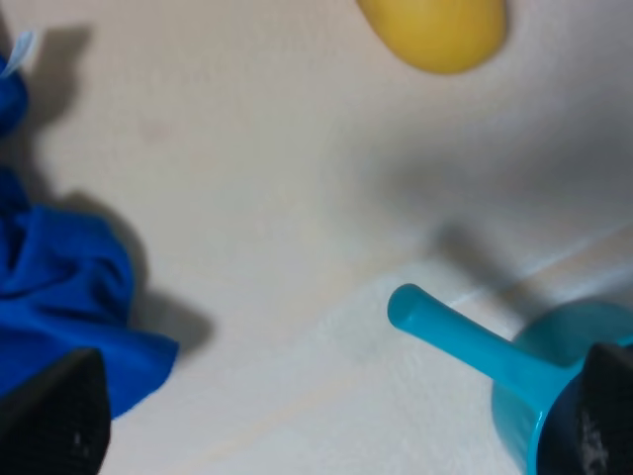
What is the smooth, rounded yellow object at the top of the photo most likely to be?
A piece of fruit, possibly toy
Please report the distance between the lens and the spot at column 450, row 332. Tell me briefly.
About 20.1 cm.
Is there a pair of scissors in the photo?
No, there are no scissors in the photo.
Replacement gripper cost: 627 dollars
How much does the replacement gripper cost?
The replacement gripper costs 627 dollars.
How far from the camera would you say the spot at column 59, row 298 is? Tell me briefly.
Approximately 25.3 cm.
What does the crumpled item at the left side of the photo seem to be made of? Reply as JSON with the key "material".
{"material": "fabric"}
